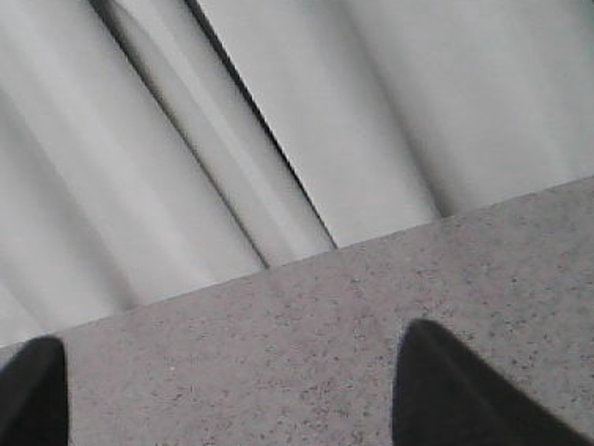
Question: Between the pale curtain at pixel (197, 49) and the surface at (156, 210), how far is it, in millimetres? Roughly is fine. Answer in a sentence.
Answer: The real-world distance between the surface at (156, 210) and the pale curtain at pixel (197, 49) is approximately 175 millimetres.

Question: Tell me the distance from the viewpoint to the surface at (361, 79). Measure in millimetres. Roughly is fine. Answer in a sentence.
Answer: The z-distance from the camera to the surface at (361, 79) is 606 millimetres.

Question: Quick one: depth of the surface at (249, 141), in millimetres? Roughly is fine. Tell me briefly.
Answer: The scene depth at the surface at (249, 141) is 644 millimetres.

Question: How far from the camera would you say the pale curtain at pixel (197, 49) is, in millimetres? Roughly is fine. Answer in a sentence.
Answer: From where the picture was taken, the pale curtain at pixel (197, 49) is about 613 millimetres away.

